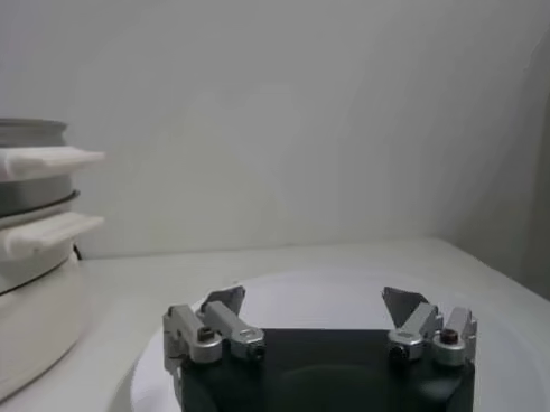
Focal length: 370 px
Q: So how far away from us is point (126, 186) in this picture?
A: It's about 63.4 cm away.
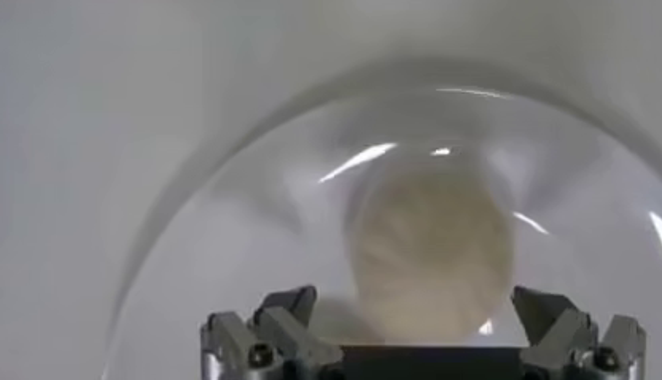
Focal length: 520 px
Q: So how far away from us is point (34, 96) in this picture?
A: It's about 28.4 cm away.
